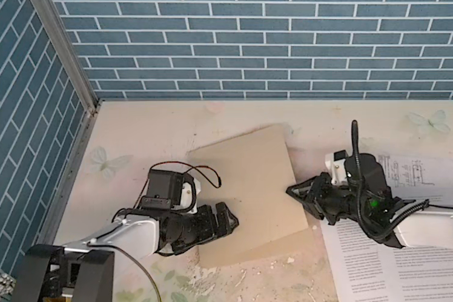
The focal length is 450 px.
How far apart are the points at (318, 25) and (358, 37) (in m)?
0.11
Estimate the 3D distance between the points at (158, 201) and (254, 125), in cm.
45.2
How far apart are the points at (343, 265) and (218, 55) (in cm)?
61.2
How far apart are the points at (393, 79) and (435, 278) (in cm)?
55.1
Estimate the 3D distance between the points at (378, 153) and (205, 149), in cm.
43.8
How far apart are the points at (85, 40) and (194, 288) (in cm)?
68.0
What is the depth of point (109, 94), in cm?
127.3
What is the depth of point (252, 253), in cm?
91.8
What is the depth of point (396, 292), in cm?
90.4
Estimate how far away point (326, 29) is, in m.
1.10
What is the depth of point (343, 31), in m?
1.11
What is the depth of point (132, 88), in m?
1.25
